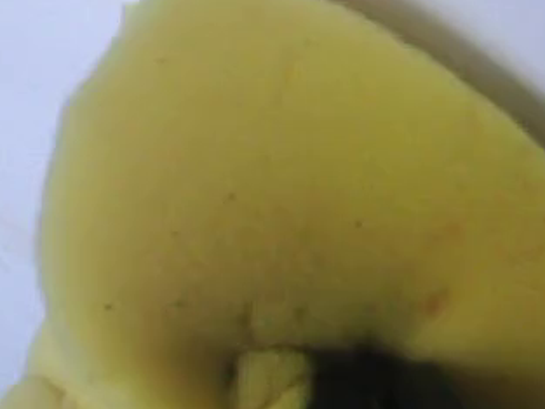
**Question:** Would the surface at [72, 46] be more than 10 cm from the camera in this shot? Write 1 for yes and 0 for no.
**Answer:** 1

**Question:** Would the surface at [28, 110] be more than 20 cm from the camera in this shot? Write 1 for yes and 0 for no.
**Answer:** 1

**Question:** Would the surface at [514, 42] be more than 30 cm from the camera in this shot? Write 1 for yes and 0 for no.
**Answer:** 0

